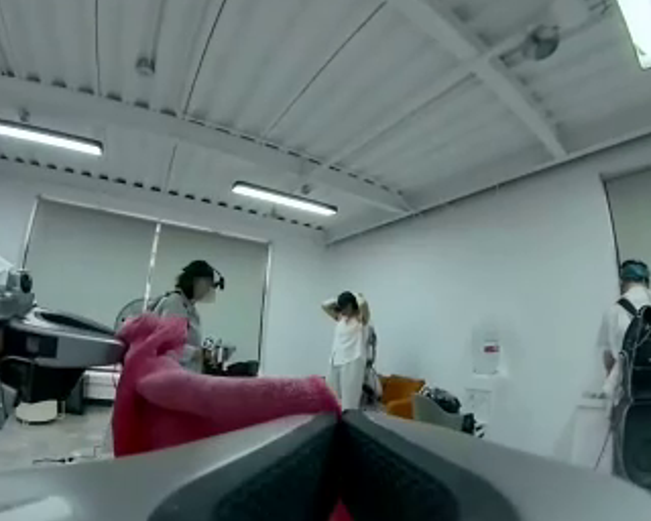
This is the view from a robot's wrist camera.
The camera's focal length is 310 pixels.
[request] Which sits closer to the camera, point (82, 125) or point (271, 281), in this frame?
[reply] point (82, 125)
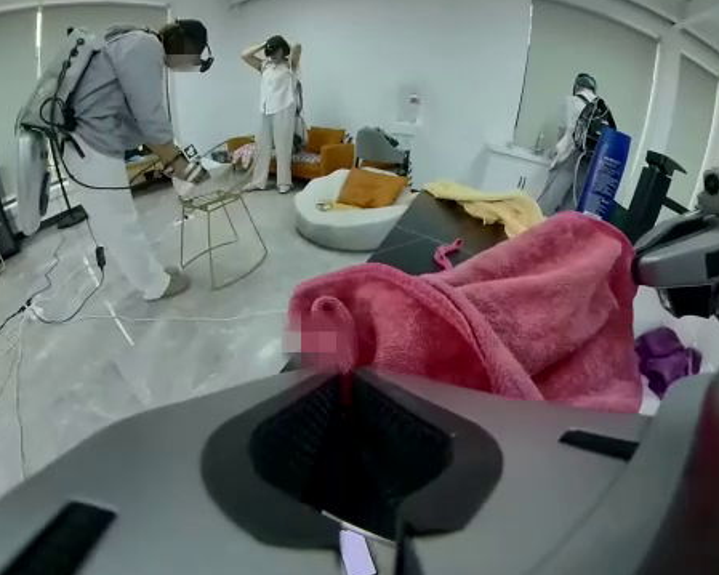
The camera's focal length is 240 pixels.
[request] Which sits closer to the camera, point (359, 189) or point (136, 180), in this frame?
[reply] point (359, 189)
